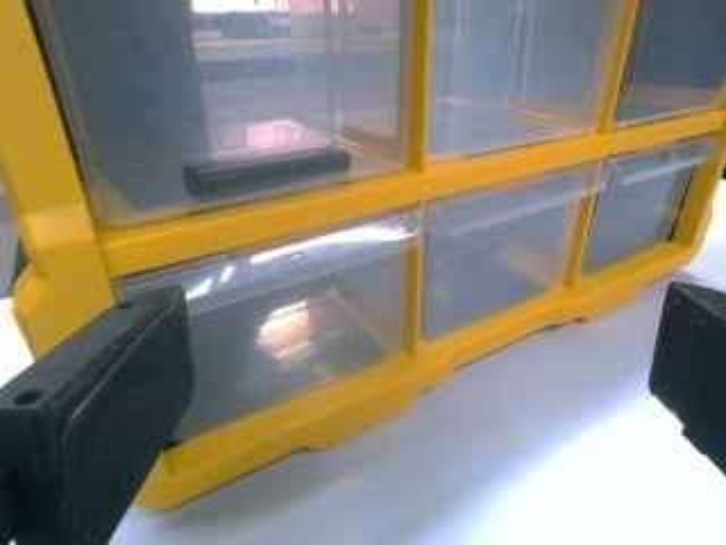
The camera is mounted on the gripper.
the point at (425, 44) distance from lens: 178 mm
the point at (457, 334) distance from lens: 262 mm
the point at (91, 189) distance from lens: 143 mm
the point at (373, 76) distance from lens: 178 mm
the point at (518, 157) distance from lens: 226 mm
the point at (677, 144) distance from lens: 292 mm
